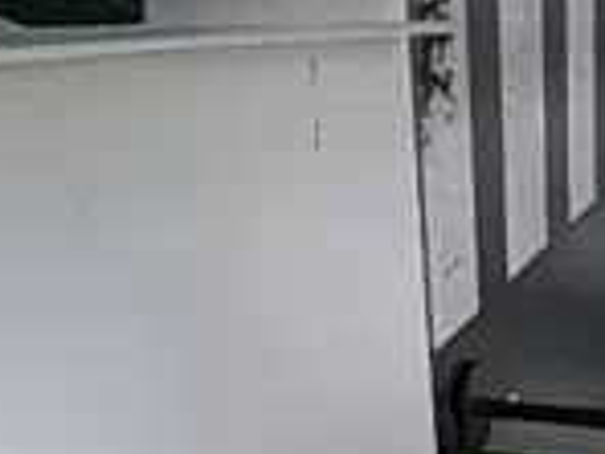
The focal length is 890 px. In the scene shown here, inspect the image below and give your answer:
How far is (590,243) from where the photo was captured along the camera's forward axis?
4492 millimetres

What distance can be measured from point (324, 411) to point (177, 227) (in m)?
0.18

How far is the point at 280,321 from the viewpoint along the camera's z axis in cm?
50.9

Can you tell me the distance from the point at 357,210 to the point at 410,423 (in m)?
0.19

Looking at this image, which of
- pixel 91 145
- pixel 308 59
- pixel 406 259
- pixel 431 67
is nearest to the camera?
pixel 91 145

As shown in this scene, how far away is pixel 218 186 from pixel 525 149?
3.09 metres

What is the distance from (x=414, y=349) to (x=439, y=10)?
2.09 metres

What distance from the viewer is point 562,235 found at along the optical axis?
13.052ft

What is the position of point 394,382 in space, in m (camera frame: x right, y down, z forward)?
(0.068, 0.113, 0.640)

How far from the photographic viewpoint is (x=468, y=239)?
2.87 m

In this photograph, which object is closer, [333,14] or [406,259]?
[333,14]

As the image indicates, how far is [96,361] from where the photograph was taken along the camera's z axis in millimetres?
390

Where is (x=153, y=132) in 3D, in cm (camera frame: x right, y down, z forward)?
(-6.3, -4.1, 41.6)

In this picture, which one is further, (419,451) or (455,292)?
(455,292)

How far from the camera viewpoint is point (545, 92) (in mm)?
3592

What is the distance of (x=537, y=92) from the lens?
3512 mm

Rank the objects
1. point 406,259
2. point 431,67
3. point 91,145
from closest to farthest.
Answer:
1. point 91,145
2. point 406,259
3. point 431,67

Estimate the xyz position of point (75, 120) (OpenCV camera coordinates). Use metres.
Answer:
(-0.087, -0.042, 0.377)

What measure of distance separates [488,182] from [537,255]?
0.74 metres

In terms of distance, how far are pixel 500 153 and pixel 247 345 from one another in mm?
2772

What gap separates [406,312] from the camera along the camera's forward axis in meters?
0.65

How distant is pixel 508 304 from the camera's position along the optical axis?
328.3cm

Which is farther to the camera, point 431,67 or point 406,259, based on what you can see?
point 431,67
